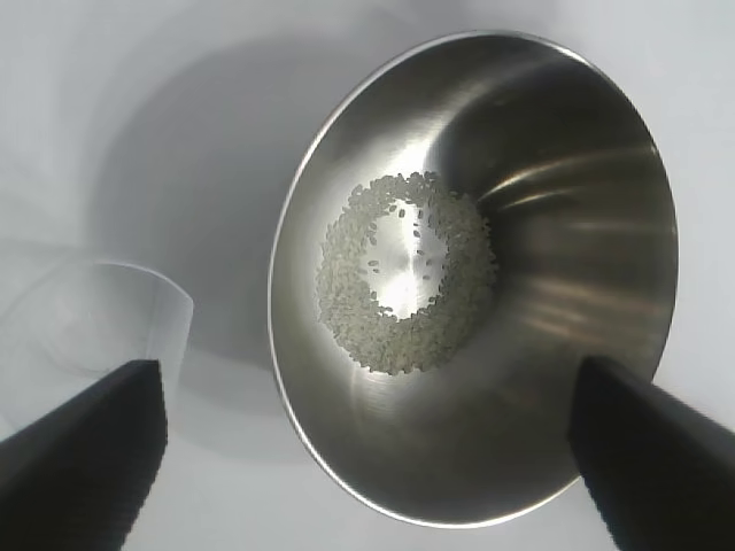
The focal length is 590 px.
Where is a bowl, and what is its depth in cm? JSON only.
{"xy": [482, 458], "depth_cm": 30.7}
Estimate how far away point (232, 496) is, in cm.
32.4
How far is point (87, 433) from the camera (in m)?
0.093
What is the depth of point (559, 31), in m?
0.372
